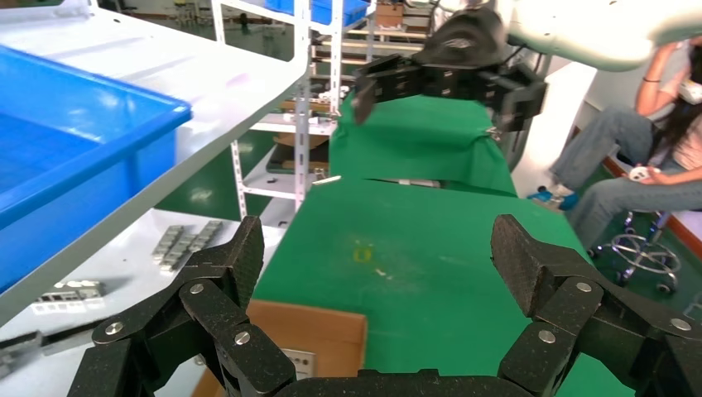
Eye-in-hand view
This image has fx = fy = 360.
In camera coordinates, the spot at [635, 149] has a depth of 1687 mm.
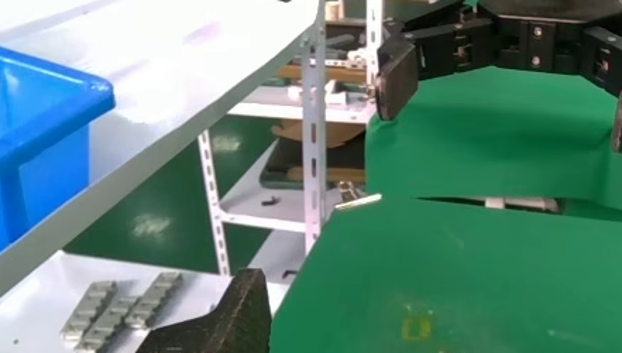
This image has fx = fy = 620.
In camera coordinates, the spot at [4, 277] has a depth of 343 mm.
